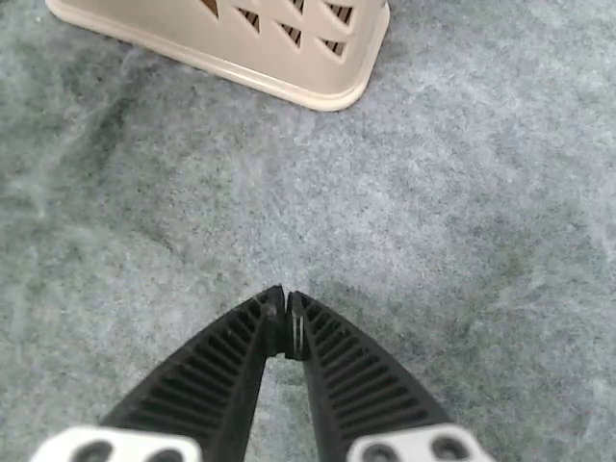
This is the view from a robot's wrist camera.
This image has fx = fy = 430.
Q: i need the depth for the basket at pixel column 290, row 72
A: 6.8 in
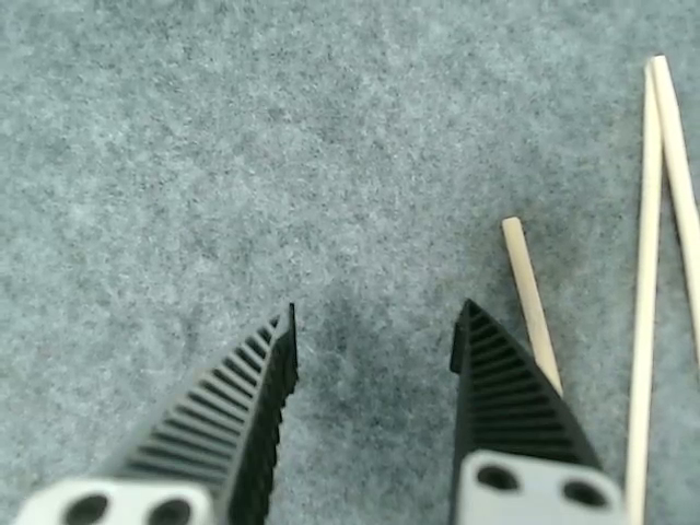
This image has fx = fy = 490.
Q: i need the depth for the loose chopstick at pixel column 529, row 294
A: 6.4 in
